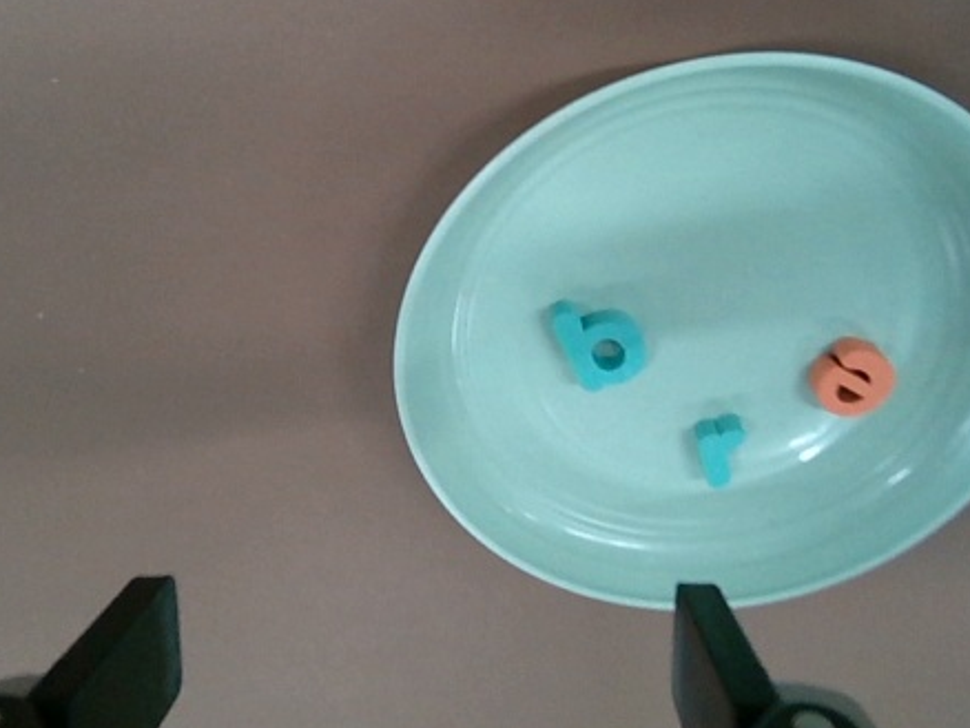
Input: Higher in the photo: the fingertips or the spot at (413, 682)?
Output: the fingertips
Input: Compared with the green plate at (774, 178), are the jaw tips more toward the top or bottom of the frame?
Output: bottom
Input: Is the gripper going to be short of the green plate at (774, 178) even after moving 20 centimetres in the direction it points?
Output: no
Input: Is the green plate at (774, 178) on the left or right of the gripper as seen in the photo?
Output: right
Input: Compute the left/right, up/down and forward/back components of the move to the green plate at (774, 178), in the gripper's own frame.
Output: 9.5 centimetres right / 8.2 centimetres up / 9.7 centimetres forward
